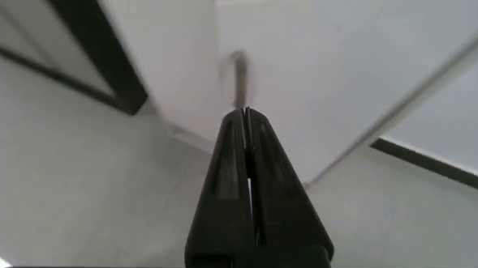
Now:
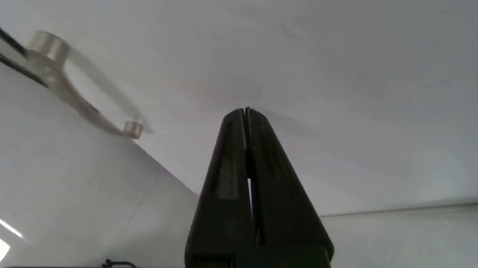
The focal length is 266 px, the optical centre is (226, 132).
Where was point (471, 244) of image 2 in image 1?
[455, 206]
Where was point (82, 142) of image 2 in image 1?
[124, 139]
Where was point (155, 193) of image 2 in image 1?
[189, 178]
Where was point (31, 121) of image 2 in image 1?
[79, 125]
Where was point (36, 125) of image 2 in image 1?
[83, 128]
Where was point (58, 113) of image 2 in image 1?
[102, 117]
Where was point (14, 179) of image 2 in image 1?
[67, 173]
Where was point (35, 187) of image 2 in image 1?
[85, 178]
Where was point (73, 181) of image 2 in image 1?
[118, 172]
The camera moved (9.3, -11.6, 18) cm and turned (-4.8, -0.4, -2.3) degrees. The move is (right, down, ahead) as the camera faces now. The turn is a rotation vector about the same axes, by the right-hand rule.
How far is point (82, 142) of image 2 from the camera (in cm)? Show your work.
In image 1: (124, 139)
Lens distortion: small
Corrected for the turn = (124, 139) rotated by (4.8, 0.4, 2.3) degrees = (126, 113)
Shift in x = 126 - 82 = 44 px
Pixels from centre = 126 - 226 = -100 px
Depth = (focal length * move right - pixels from centre * move ahead) / shift = (266 * 9.3 - (-100) * 18) / 44 = (2473.8 - (-1800)) / 44 = 4273.8 / 44 = 97.1 cm
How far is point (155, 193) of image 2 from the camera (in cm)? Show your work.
In image 1: (189, 178)
Lens distortion: small
Corrected for the turn = (189, 178) rotated by (4.8, 0.4, 2.3) degrees = (190, 154)
Shift in y = 154 - 193 = -39 px
Pixels from centre = 154 - 132 = 22 px
Depth = (focal length * move down - pixels from centre * move ahead) / shift = (266 * (-11.6) - 22 * 18) / (-39) = (-3085.6 - 396) / (-39) = -3481.6 / (-39) = 89.3 cm
